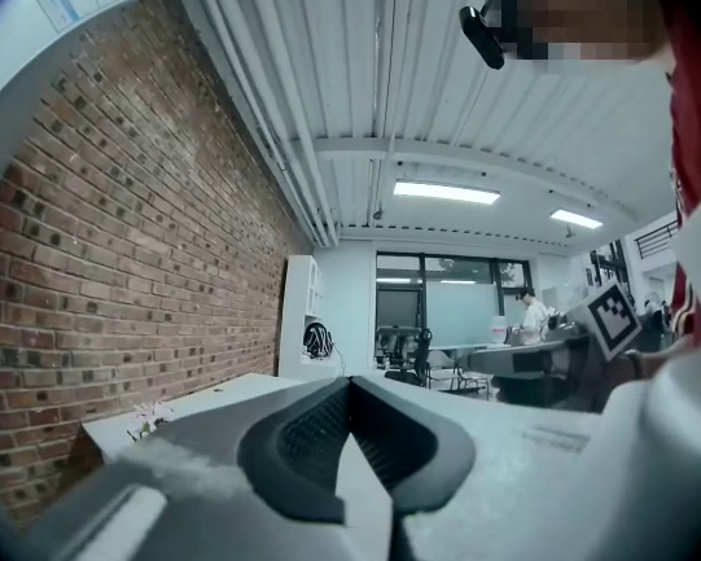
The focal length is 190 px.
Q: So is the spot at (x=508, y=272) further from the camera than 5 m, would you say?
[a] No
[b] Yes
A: a
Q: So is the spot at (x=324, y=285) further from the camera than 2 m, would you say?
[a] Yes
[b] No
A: a
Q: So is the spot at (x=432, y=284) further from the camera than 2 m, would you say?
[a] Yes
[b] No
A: a
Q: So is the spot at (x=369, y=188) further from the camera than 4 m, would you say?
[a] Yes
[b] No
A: b
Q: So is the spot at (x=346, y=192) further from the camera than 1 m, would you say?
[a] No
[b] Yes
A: b
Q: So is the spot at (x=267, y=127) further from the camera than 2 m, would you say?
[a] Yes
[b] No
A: b
